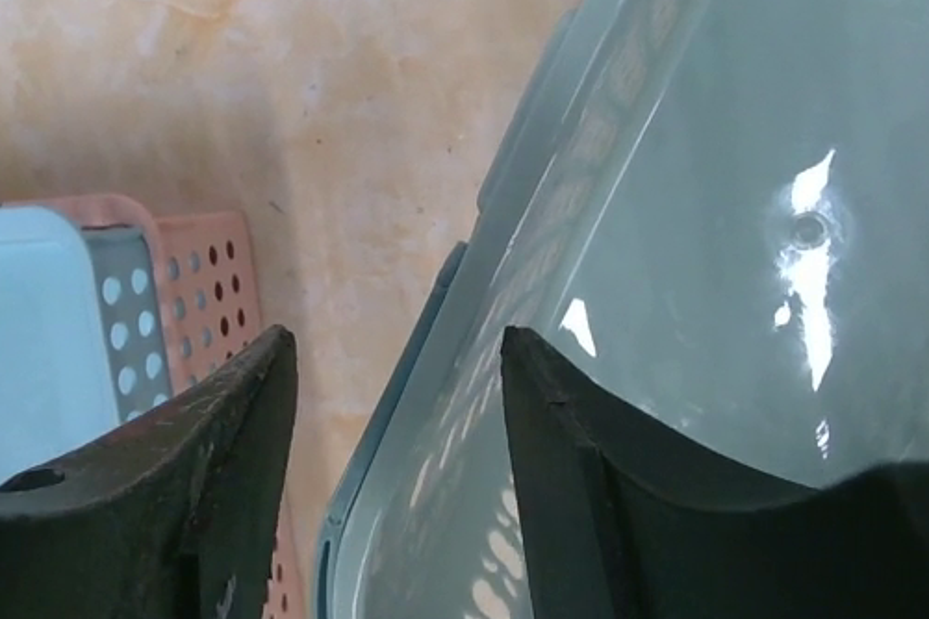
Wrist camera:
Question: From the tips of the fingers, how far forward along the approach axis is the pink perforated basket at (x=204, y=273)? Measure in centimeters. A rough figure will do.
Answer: 9 centimetres

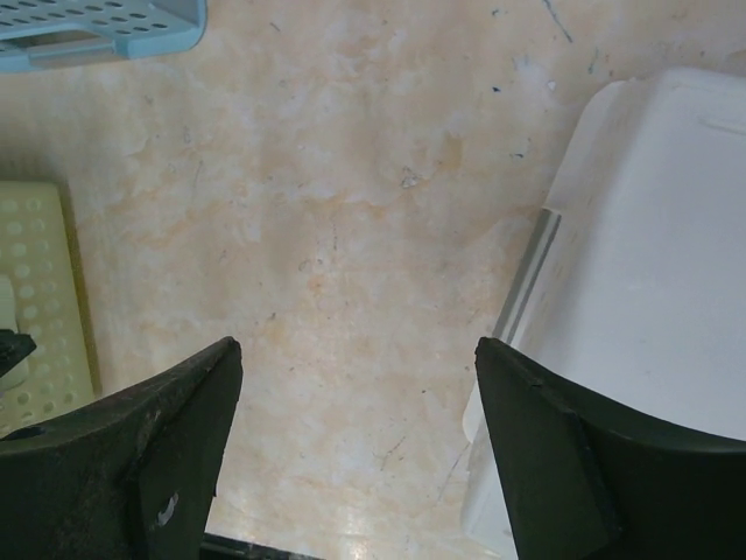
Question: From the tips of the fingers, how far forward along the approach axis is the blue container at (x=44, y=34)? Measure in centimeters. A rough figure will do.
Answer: 23 centimetres

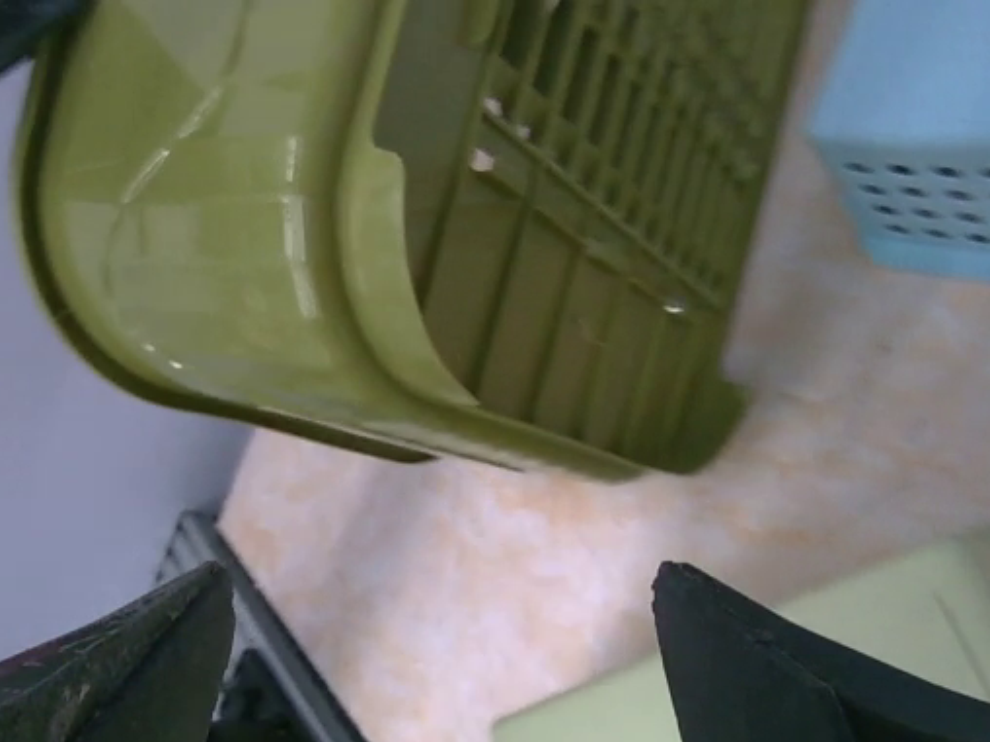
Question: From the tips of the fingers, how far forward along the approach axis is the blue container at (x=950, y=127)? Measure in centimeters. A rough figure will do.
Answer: 14 centimetres

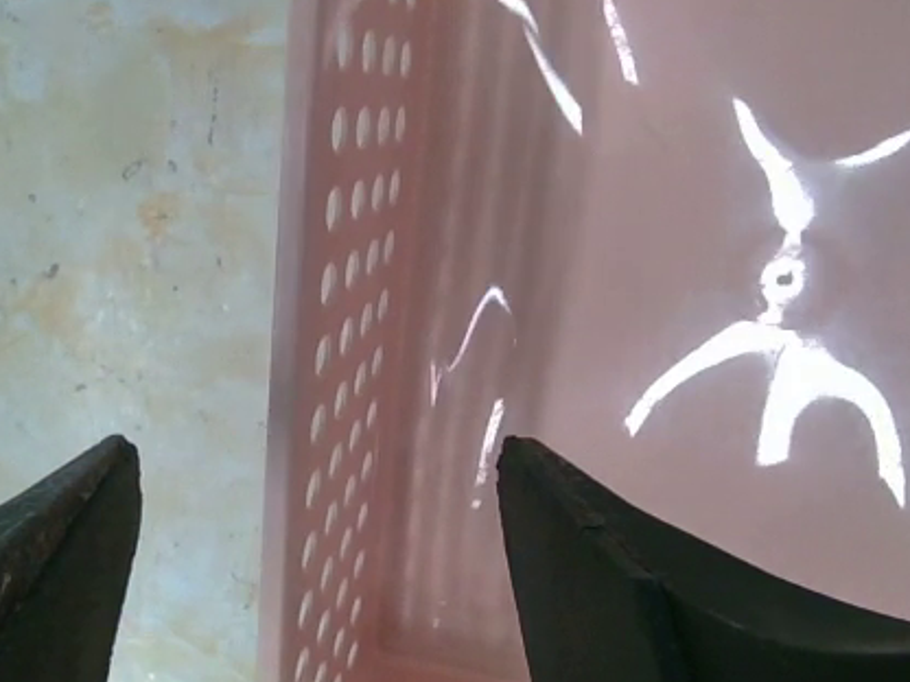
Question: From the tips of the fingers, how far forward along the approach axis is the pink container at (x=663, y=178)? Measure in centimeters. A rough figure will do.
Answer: 9 centimetres

